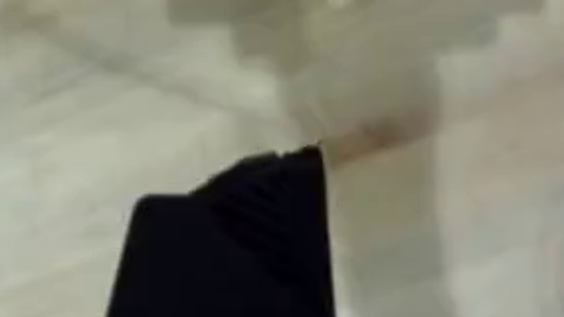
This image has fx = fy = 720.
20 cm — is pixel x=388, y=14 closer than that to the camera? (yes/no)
no
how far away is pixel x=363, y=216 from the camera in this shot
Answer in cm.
about 38.8 cm
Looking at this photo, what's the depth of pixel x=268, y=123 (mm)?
about 357 mm
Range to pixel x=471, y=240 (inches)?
about 15.8 in
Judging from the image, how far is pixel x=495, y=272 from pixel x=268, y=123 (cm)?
about 16.3 cm
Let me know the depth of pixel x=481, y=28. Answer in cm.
about 34.0 cm
